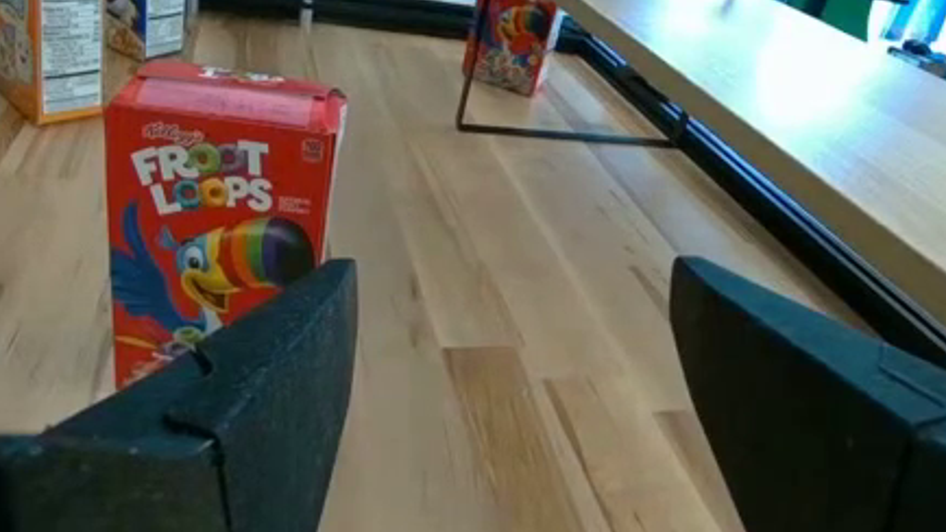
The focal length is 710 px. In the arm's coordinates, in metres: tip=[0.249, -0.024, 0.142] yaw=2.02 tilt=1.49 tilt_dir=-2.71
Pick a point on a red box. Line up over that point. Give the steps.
Red box: pixel (221, 138)
Spot straight below the gripper: below the picture
Gap right in the picture ≈ -0.080 m
Gap up in the picture ≈ 0.118 m
Picture right, in the arm's axes = (cos(yaw), sin(yaw)) = (cos(2.02), sin(2.02)) = (-0.434, 0.901)
Picture up, in the arm's axes = (-sin(yaw), cos(yaw)) = (-0.901, -0.434)
Move = gap right * picture right + gap up * picture up = -0.080 * (-0.434, 0.901) + 0.118 * (-0.901, -0.434) = (-0.072, -0.123) m
New position = tip + move = (0.249, -0.024) + (-0.072, -0.123) = (0.177, -0.147) m
Length of the move = sqrt((-0.072)^2 + (-0.123)^2) = 0.143 m
Lined up already (within 0.02 m)? 0.143 >= 0.02, so no
